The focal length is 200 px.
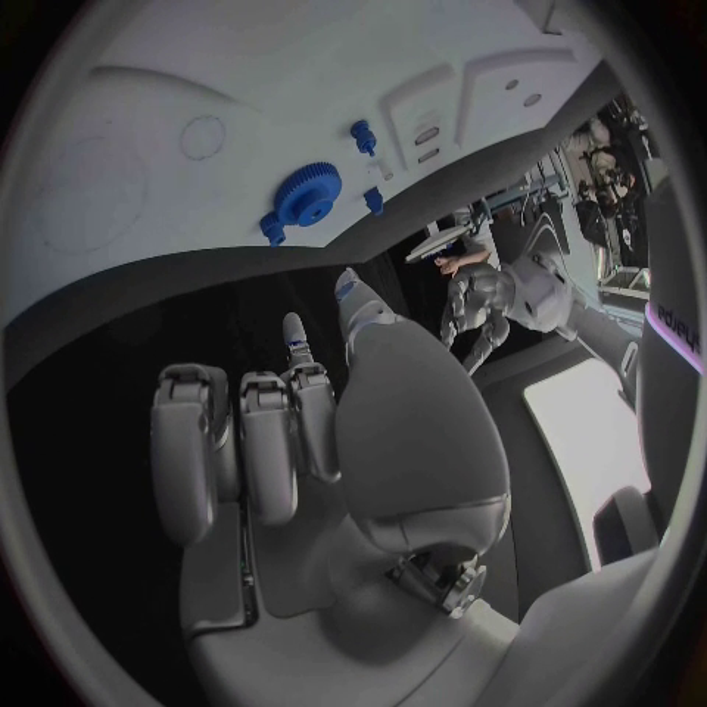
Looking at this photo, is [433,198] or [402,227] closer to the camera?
[433,198]

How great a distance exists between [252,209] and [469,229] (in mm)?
1624

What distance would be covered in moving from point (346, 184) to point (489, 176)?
1.188 ft

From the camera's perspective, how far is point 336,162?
0.135 m

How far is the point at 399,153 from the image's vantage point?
14.9 centimetres

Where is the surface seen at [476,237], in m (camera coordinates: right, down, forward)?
(1.046, -0.752, 1.317)

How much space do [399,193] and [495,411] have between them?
91.65 inches

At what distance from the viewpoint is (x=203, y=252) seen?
5.84 inches

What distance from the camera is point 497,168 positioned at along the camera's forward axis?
0.869ft

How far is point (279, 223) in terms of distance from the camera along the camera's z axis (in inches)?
6.17

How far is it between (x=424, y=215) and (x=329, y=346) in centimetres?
60.1

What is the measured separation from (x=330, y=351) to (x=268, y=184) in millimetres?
794

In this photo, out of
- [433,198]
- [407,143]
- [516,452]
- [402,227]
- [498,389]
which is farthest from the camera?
[498,389]

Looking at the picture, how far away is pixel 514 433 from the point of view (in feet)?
4.781

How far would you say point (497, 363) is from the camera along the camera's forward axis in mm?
2367

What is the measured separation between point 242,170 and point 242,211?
0.042 meters

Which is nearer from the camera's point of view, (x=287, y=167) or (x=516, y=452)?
(x=287, y=167)

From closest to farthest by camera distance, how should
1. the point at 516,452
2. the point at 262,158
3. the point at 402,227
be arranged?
1. the point at 262,158
2. the point at 402,227
3. the point at 516,452

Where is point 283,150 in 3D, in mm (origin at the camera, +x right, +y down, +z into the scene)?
(-41, -104, 98)

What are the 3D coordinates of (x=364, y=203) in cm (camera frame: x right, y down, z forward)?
(2.2, -15.8, 23.4)

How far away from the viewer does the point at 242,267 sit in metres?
0.231

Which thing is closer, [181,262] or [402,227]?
[181,262]

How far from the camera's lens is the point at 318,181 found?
13.2 centimetres
